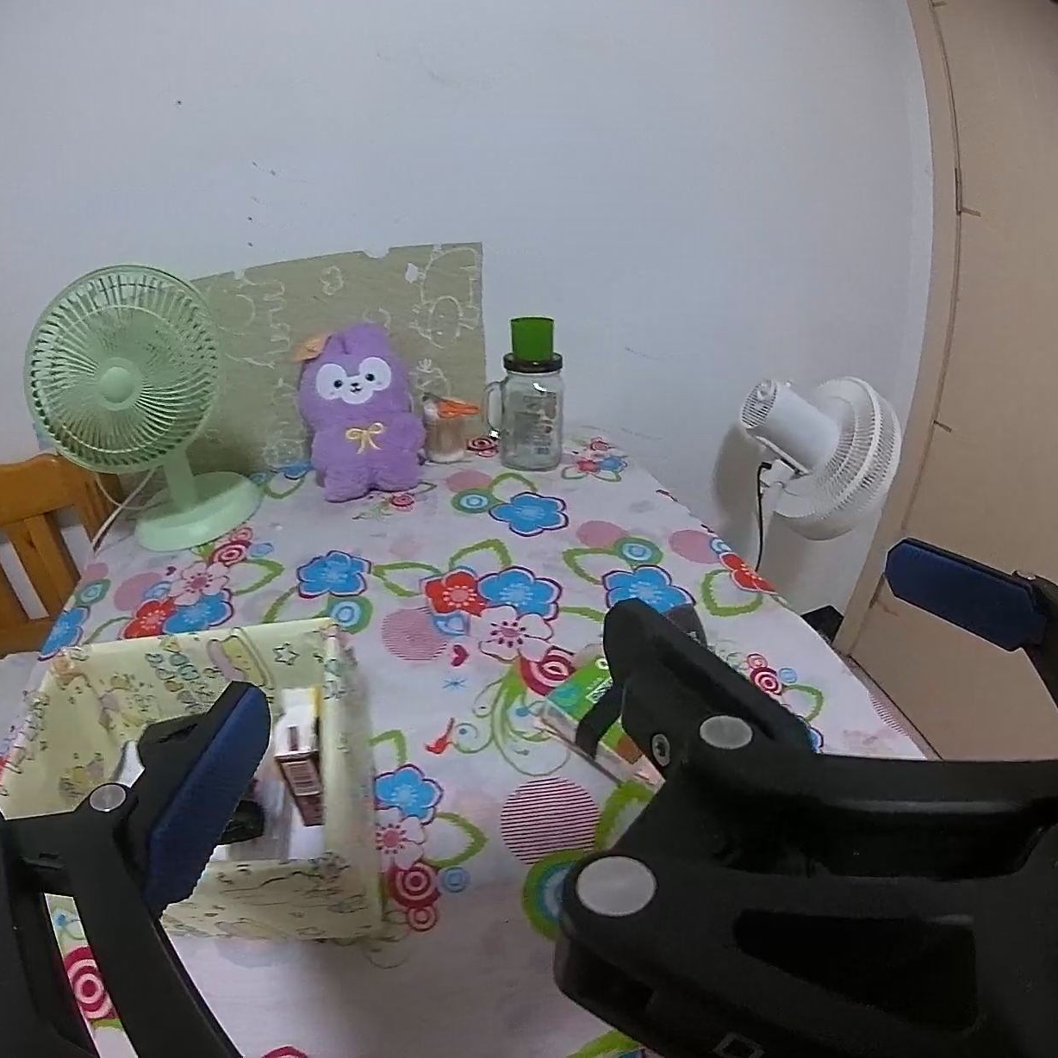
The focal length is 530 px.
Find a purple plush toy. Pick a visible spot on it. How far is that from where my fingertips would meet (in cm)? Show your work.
Where the fingertips would meet: pixel (470, 678), depth ≈ 13.1 cm
Purple plush toy: pixel (365, 414), depth ≈ 60.0 cm
Ahead = object depth - fingertip depth = 60.0 - 13.1 = 46.9 cm
Right of the fingertips ≈ -12.3 cm
Down from the fingertips ≈ -18.1 cm
Straight-line distance = √(ahead² + right² + down²) = √(46.9² + (-12.3)² + (-18.1)²) = 51.8 cm
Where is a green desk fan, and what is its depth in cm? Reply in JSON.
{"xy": [122, 387], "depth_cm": 40.4}
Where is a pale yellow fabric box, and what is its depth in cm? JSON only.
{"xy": [348, 800], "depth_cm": 20.1}
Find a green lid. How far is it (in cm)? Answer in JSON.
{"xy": [532, 339], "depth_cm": 58.9}
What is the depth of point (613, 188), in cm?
62.3
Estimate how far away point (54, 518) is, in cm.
64.3
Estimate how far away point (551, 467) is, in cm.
67.0
